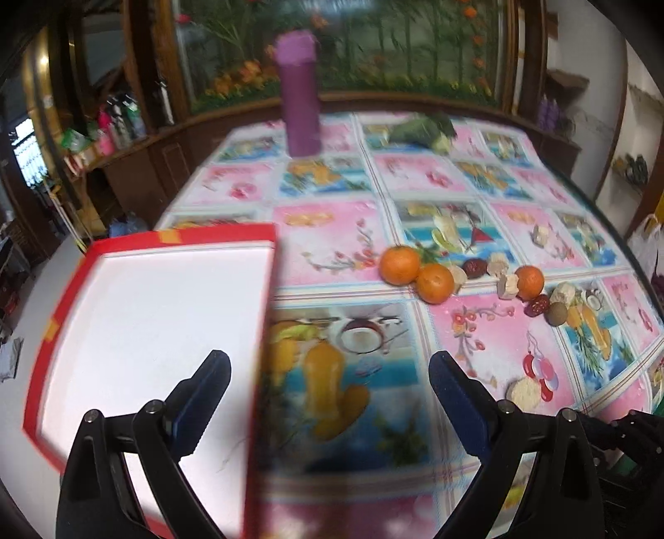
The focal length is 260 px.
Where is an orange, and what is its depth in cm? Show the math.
Location: (399, 263)
Endpoints: (379, 265), (419, 265)
Size in the image = 419 − 379 = 40 px
Real size ≈ 3.2 cm
Depth = focal length × real size ÷ size in the image = 260 × 3.2 ÷ 40 = 20.8 cm
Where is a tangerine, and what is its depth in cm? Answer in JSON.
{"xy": [531, 279], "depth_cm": 16.9}
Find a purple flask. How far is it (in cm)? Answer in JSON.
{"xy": [303, 120], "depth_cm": 34.3}
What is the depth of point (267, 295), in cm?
17.3
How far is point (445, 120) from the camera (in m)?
0.36
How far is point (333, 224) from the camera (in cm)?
26.4
